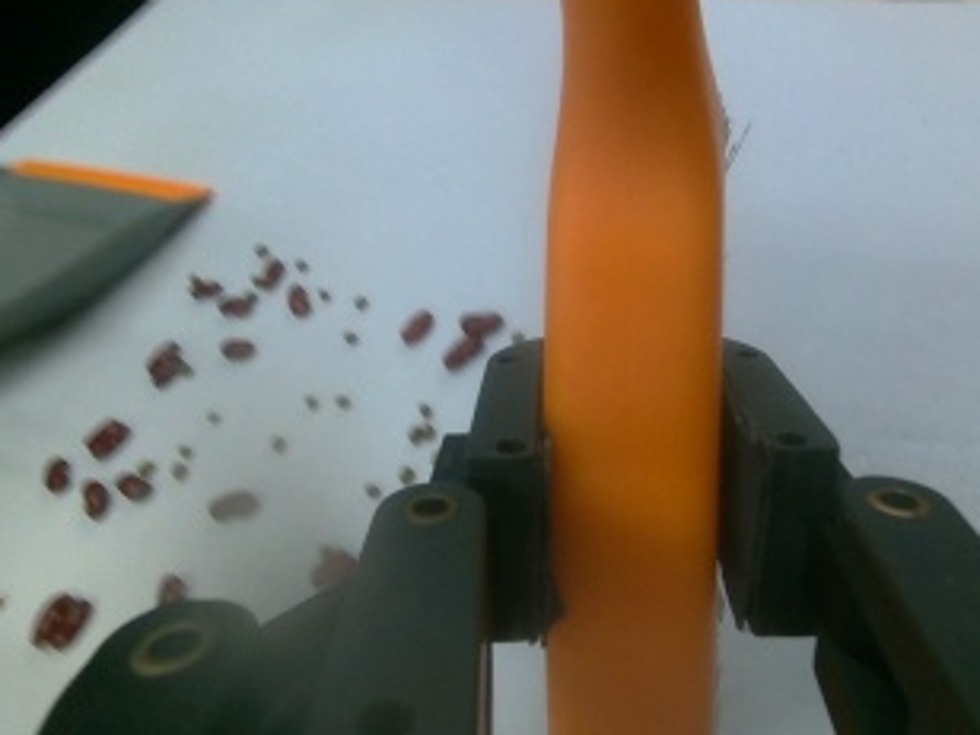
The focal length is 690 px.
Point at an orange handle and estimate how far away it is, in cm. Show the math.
Pixel: (637, 179)
Edge pixels: (545, 353), (717, 353)
Span in pixels = 717 - 545 = 172 px
Physical span: about 2.0 cm
Distance = focal length * physical span / span in pixels = 690 * 2.0 / 172 = 8.0 cm
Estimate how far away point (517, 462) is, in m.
0.074
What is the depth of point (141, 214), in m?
0.337
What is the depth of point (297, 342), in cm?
28.4
